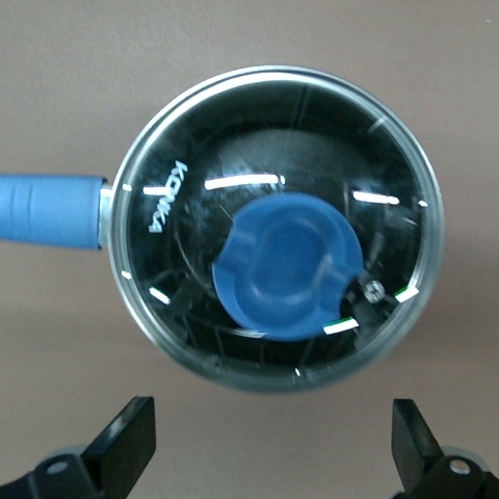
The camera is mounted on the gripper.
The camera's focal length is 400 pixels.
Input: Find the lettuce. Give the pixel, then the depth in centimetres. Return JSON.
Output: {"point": null, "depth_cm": null}
